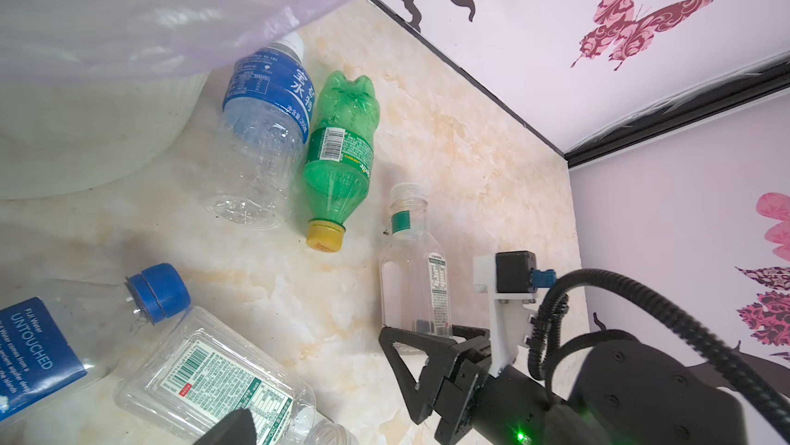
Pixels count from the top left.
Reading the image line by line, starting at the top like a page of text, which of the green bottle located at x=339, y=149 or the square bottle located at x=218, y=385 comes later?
the square bottle
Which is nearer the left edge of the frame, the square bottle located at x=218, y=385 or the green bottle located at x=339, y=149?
the square bottle
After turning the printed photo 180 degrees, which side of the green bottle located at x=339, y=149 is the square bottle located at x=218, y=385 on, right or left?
right
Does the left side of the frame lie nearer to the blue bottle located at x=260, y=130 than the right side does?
yes
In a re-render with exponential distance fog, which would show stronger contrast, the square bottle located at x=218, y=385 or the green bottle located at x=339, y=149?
the square bottle
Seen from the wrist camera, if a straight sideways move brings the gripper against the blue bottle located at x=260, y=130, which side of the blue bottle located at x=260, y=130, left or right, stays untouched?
left
